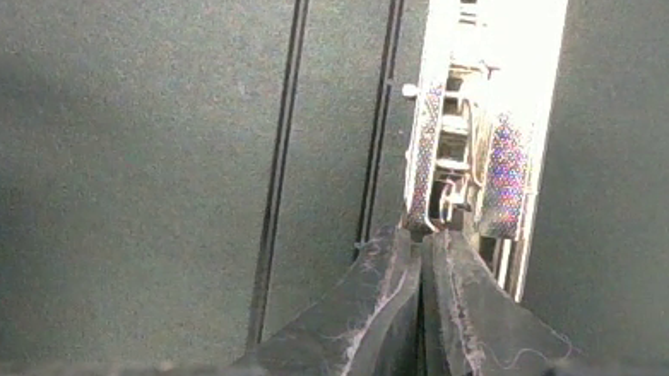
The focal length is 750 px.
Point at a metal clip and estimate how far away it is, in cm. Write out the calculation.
Position in the image: (500, 0)
Edge pixels: (422, 48), (558, 71)
Apparent size = sqrt((558 - 422)^2 + (71 - 48)^2) = 138 px
Actual size ≈ 2.9 cm
Distance = focal length * actual size / apparent size = 750 * 2.9 / 138 = 15.8 cm
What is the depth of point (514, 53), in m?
0.15
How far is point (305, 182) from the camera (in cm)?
15.6
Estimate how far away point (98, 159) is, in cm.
15.4
